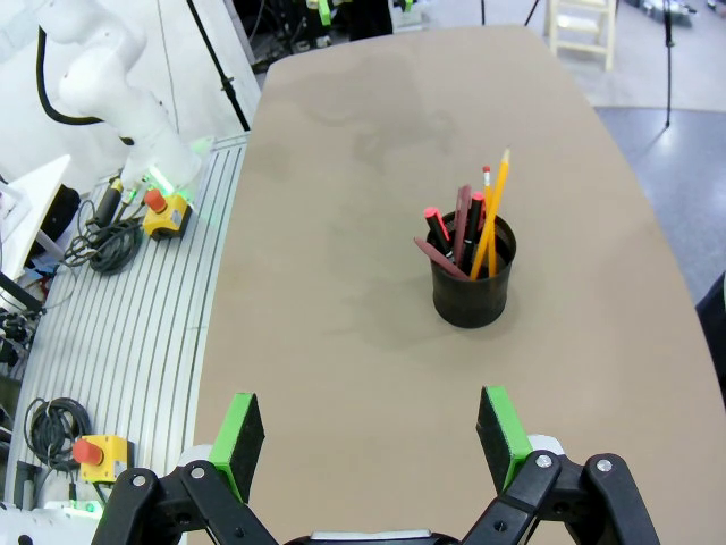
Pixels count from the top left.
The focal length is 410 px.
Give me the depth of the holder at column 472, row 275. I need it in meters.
The picture puts the holder at column 472, row 275 at a depth of 0.385 m.
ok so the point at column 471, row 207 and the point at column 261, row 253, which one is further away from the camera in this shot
Comparing the point at column 471, row 207 with the point at column 261, row 253, the object at greater depth is the point at column 261, row 253.
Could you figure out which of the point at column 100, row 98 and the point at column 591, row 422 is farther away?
Looking at the point at column 100, row 98 and the point at column 591, row 422, the one further back is the point at column 100, row 98.
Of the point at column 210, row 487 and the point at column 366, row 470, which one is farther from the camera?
Of the point at column 366, row 470 and the point at column 210, row 487, the one farther from the camera is the point at column 366, row 470.
